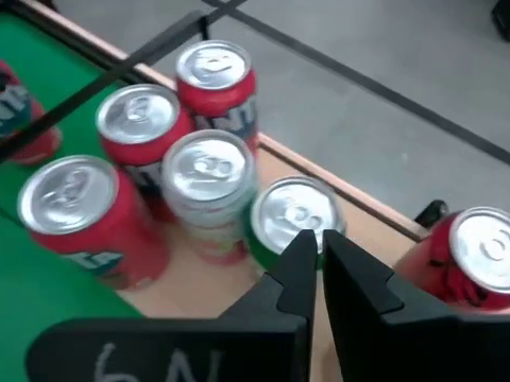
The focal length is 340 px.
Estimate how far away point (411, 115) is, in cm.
158.4
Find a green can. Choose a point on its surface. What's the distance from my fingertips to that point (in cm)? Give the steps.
Where the fingertips would meet: at (326, 247), depth ≈ 10.9 cm
Green can: at (294, 216), depth ≈ 20.4 cm
Ahead = object depth - fingertip depth = 20.4 - 10.9 = 9.5 cm
Right of the fingertips ≈ -0.9 cm
Down from the fingertips ≈ -0.2 cm
Total distance = √(ahead² + right² + down²) = √(9.5² + (-0.9)² + (-0.2)²) = 9.5 cm
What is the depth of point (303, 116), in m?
1.55
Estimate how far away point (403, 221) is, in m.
0.38
